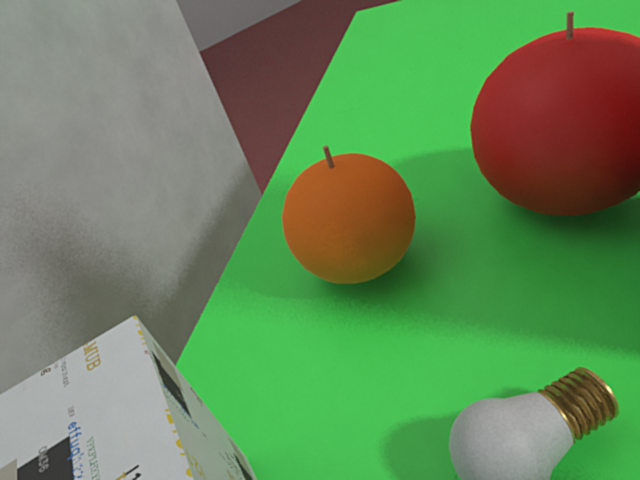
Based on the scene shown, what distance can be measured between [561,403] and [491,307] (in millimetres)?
63

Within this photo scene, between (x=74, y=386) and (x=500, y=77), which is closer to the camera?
(x=74, y=386)

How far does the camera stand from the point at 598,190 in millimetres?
189

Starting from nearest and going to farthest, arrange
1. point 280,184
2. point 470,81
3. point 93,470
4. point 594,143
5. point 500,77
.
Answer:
point 93,470
point 594,143
point 500,77
point 280,184
point 470,81

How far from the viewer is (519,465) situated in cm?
12.6

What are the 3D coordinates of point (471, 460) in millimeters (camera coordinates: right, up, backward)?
(41, -60, -131)

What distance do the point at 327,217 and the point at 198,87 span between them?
0.569 m

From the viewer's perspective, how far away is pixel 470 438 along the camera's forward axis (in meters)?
0.133

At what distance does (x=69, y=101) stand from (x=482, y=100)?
0.425 meters

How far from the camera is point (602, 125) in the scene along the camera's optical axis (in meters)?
0.175

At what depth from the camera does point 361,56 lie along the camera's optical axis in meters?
0.475

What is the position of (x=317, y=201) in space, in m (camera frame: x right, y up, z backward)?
(-0.001, 0.016, -0.199)

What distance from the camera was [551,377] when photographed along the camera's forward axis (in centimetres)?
16.8

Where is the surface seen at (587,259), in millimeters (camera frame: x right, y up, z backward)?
(112, -8, -202)

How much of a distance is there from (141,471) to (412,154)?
25.5cm

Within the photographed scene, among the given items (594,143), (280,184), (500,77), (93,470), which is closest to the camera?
(93,470)

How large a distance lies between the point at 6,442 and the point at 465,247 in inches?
7.45

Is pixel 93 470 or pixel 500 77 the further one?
pixel 500 77

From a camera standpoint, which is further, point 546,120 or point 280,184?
point 280,184

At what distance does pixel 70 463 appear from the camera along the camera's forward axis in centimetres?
9.7

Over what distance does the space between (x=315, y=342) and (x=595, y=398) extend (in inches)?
4.29

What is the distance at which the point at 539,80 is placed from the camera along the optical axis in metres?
0.185

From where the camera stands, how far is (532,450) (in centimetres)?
12.8
